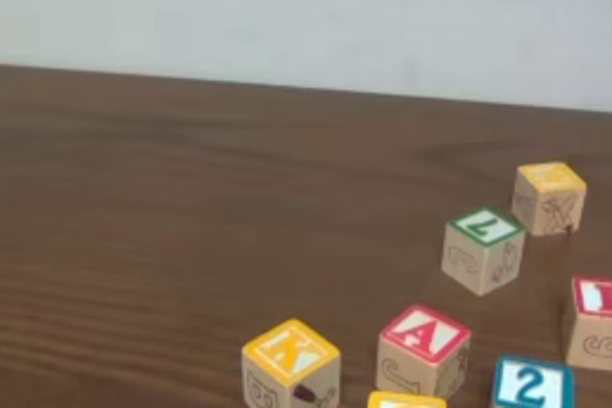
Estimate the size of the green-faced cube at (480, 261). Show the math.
Real span ≈ 4.5 cm
Edges: (475, 292), (489, 208)
Span in the image = sqrt((489 - 475)^2 + (292 - 208)^2) = 85 px
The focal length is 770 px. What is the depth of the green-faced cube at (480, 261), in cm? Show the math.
Depth = focal length * real span / span in the image = 770 * 4.5 / 85 = 40.8 cm
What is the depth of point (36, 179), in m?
0.50
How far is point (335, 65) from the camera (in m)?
0.62
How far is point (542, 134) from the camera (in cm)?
56.1
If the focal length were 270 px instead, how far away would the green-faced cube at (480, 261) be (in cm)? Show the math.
Depth = focal length * real span / span in the image = 270 * 4.5 / 85 = 14.3 cm
